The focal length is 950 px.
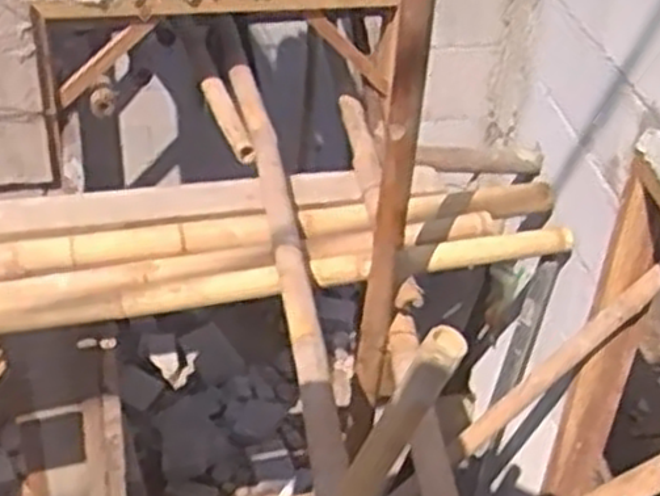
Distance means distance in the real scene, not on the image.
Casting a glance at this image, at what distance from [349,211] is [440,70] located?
0.64 metres

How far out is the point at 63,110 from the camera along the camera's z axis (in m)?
2.10

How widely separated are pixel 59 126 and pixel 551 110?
104.0cm

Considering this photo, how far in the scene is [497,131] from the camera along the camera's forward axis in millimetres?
2261

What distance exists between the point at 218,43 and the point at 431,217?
0.91 meters

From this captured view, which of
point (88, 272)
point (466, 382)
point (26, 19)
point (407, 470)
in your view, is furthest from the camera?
point (466, 382)

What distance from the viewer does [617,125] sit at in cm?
167.4

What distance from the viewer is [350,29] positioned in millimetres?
2190

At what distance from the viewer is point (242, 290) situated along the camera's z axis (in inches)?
66.54

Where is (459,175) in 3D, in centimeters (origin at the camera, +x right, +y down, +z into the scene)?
(29.4, -16.4, 213.3)

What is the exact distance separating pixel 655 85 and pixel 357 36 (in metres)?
0.83

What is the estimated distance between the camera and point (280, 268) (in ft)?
5.68

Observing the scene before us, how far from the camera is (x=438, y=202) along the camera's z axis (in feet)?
6.20

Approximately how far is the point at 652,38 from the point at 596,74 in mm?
240

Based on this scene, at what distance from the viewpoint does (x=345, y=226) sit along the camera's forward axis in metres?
1.87

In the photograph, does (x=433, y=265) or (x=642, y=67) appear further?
(x=433, y=265)

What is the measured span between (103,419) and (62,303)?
0.55 metres

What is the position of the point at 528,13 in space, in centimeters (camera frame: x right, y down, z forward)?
(43.4, -51.2, 207.5)

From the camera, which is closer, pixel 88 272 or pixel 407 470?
pixel 407 470

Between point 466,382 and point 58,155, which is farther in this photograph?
point 466,382

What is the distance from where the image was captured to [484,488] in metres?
2.42

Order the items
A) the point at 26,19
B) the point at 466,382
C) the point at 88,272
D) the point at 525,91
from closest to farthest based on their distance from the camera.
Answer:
the point at 88,272 → the point at 26,19 → the point at 525,91 → the point at 466,382

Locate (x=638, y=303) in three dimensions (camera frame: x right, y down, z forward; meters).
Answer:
(0.552, 0.099, 1.658)
